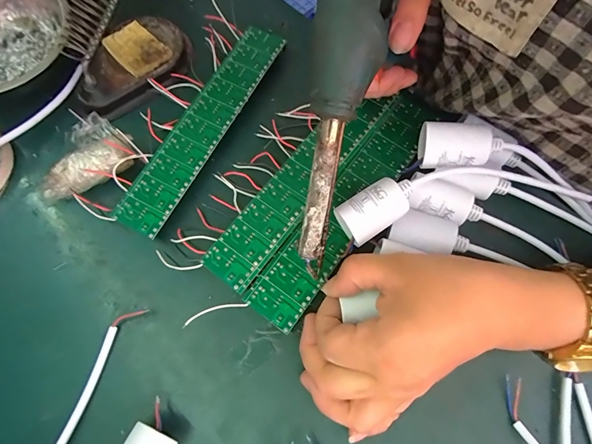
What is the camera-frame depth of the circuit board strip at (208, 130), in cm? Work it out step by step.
Opposite edges: (270, 32), (131, 227)
Real size parallel to the image plane ≈ 19.5 cm
Apparent size = √((270 − 131)² + (227 − 32)²) = 239 px
Focal length ≈ 350 px
Depth = focal length × real size / apparent size = 350 × 19.5 / 239 = 28.6 cm
